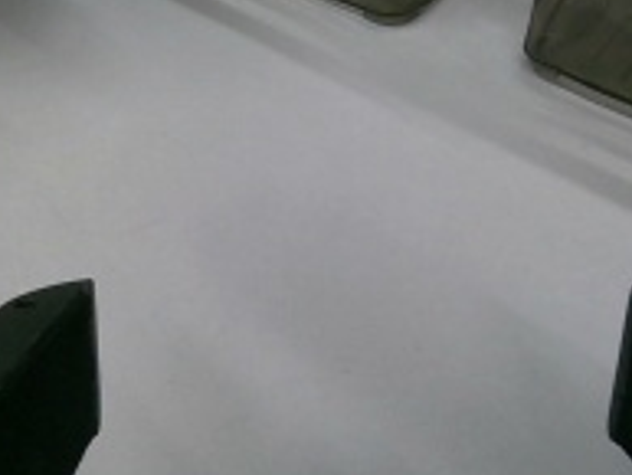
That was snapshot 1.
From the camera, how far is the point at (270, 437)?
The depth of the point at (270, 437) is 5.5 in.

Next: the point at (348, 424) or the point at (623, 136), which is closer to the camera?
The nearer to the camera, of the point at (348, 424) and the point at (623, 136), is the point at (348, 424).

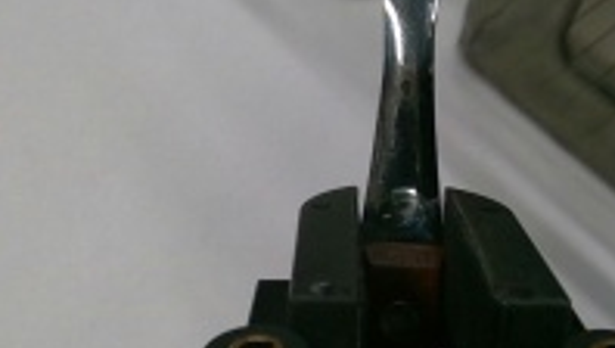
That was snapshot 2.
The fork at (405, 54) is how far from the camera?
The camera is separated from the fork at (405, 54) by 3.7 in.

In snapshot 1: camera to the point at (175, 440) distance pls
The point at (175, 440) sits 5.5 in from the camera.

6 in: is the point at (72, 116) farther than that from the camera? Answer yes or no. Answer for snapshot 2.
yes

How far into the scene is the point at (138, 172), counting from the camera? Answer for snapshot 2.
From the lens, the point at (138, 172) is about 7.9 in away.

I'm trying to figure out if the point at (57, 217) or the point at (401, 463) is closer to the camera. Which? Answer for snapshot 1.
Between the point at (57, 217) and the point at (401, 463), the one that comes first in depth is the point at (401, 463).

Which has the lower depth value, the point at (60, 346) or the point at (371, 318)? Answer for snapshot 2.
Comparing how far the point at (60, 346) and the point at (371, 318) are from the camera, the nearer is the point at (371, 318).

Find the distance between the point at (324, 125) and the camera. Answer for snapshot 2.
The camera's distance to the point at (324, 125) comes out to 8.1 in.

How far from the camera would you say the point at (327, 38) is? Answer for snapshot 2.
The range from the camera to the point at (327, 38) is 8.8 in.

